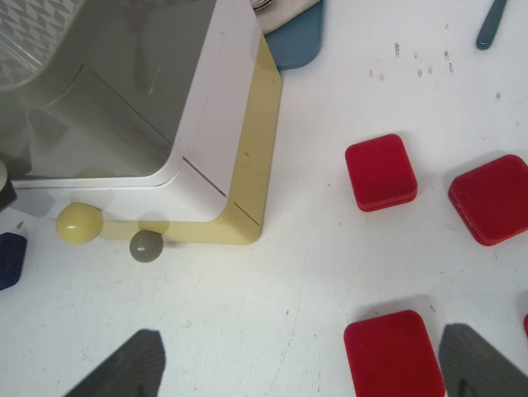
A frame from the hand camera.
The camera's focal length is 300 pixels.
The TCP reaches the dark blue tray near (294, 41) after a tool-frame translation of 1.4 cm right, 4.5 cm up and 35.9 cm forward.
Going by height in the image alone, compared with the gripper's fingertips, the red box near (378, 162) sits higher.
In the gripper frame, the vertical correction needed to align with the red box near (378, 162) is 3.3 cm down.
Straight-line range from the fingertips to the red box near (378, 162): 20.8 cm.
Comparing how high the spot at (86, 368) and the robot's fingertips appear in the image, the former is lower.
